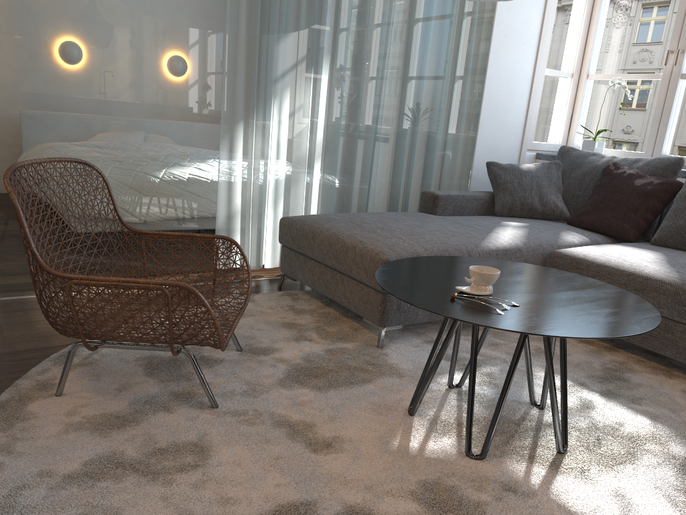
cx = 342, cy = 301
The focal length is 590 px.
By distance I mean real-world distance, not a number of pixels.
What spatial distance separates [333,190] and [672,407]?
6.94ft

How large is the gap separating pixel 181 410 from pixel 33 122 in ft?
5.18

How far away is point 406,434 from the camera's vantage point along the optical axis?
1.84 m

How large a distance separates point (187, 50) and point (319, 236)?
43.0 inches

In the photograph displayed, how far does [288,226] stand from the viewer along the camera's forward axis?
307 cm

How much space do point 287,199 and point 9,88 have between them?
1435 mm

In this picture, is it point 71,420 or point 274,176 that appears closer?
point 71,420

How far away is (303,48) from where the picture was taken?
10.4 feet

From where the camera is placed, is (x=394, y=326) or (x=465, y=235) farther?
(x=465, y=235)

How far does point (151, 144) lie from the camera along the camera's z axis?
9.46ft

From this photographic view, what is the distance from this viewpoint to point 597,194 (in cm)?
343

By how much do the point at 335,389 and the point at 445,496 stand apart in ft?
2.11

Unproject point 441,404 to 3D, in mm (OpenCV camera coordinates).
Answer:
(342, 355, 2065)

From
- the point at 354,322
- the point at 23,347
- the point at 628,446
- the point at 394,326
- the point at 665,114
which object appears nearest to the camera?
the point at 628,446

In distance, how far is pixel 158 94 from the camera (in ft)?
9.29

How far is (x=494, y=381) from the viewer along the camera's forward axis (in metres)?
2.30

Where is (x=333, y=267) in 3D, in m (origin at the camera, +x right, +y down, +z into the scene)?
(-0.04, -0.16, 2.75)

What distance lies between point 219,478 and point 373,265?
120 cm

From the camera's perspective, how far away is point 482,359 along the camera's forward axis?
98.7 inches

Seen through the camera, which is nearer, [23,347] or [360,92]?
[23,347]

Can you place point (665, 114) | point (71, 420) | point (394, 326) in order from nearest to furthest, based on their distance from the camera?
1. point (71, 420)
2. point (394, 326)
3. point (665, 114)

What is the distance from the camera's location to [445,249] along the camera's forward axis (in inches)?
103

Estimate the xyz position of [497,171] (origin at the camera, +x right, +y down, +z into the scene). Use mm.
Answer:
(974, -824, 3735)
